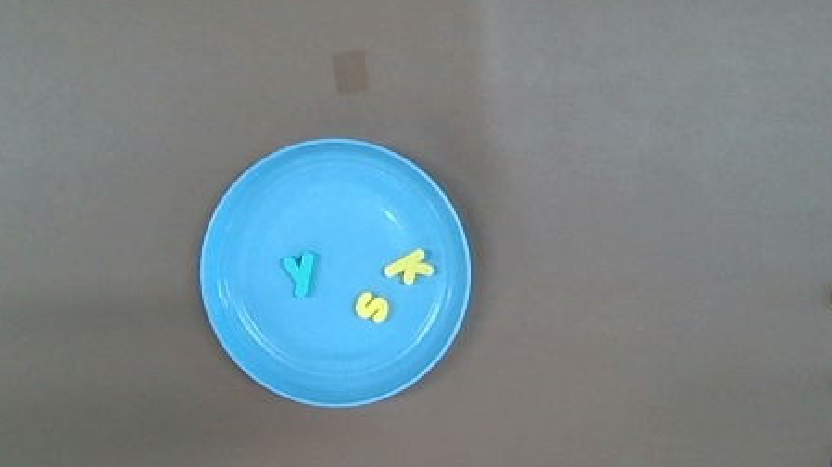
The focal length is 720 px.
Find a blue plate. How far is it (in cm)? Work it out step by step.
Pixel: (336, 254)
Edge pixels: (201, 273), (469, 273)
Size in pixels = 469 − 201 = 268 px
True size ≈ 19.6 cm
Depth = focal length × true size / size in pixels = 720 × 19.6 / 268 = 52.7 cm
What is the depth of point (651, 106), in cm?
53.0
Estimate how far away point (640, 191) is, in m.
0.538
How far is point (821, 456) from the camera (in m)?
0.563
